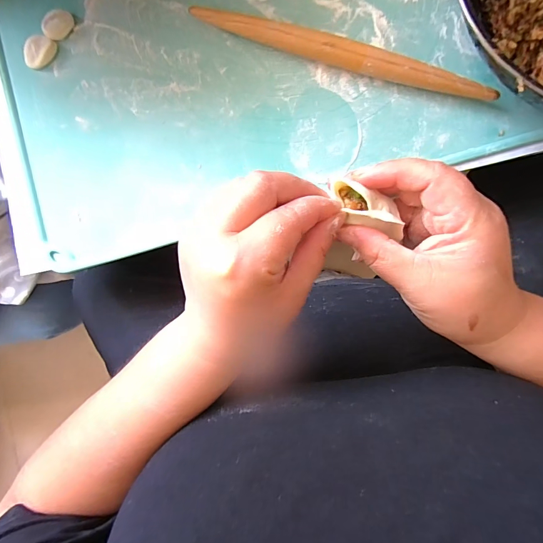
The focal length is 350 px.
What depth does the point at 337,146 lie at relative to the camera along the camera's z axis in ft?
1.239

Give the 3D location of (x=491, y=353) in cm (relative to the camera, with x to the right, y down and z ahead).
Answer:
(12.8, 4.8, 20.5)

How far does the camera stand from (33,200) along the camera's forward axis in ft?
1.360

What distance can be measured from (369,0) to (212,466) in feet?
1.498

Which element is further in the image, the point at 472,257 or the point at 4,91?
the point at 4,91

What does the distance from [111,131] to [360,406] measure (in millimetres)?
394

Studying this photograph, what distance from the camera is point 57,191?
410 millimetres

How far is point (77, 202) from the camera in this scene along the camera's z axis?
0.407 metres

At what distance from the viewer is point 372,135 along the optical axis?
14.71 inches

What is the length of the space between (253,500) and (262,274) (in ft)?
0.338

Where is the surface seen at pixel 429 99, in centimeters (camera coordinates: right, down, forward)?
(16.7, -18.1, 37.1)

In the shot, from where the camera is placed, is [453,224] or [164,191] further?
[164,191]

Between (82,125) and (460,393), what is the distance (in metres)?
0.454

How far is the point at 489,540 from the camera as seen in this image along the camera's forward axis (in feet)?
0.449

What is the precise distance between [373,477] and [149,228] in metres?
0.334

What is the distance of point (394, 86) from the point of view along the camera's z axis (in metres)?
0.373

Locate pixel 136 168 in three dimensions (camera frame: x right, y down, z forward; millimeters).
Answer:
(-154, -117, 399)

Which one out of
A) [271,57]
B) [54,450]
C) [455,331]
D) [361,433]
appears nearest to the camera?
[361,433]

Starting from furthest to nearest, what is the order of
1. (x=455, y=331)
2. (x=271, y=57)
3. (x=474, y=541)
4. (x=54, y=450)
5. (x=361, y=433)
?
(x=271, y=57), (x=54, y=450), (x=455, y=331), (x=361, y=433), (x=474, y=541)

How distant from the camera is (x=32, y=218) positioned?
412mm

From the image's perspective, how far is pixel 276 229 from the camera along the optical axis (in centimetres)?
16.6

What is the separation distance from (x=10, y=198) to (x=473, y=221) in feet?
1.575

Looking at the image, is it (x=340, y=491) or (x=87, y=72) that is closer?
(x=340, y=491)
